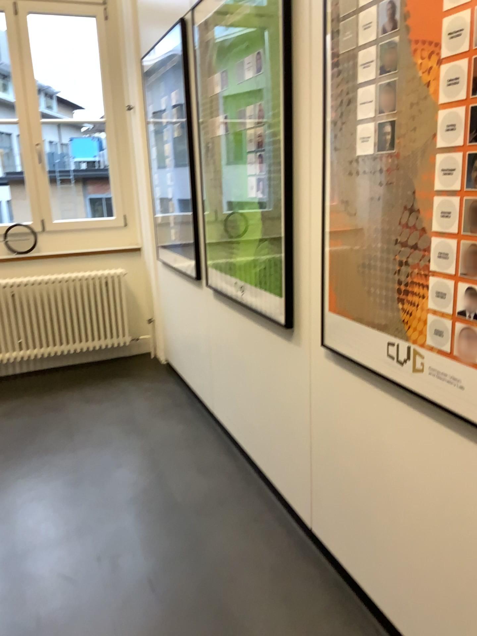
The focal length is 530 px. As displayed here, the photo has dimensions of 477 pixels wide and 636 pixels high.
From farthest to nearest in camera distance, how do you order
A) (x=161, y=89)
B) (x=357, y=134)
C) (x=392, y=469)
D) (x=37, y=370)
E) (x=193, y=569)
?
(x=37, y=370) → (x=161, y=89) → (x=193, y=569) → (x=392, y=469) → (x=357, y=134)

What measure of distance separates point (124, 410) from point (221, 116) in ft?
6.25

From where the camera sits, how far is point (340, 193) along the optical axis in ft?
4.88

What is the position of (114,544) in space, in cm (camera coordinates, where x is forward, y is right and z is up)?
(208, -49, -92)

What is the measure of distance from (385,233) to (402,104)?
0.30 metres

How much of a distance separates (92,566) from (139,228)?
2.72 m

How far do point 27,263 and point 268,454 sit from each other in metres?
2.56

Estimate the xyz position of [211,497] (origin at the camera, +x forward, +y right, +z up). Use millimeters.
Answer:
(2355, -117, -829)

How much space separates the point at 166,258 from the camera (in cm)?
323

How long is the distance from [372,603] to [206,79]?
216 cm

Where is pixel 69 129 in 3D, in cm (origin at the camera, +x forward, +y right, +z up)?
(395, -126, 136)

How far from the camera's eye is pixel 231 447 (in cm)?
278

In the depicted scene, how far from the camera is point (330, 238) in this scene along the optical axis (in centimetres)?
155

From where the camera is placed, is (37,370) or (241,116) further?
(37,370)

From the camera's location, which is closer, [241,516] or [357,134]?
[357,134]

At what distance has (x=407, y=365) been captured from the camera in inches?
50.8

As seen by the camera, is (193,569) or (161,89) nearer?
(193,569)

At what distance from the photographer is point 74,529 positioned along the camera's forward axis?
2184 mm

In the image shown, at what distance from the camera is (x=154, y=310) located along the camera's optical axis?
3.85 m

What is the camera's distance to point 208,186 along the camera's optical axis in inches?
97.5

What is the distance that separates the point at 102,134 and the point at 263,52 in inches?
96.9

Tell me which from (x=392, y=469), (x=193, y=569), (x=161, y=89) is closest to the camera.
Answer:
(x=392, y=469)

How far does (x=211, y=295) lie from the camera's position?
2.67 meters
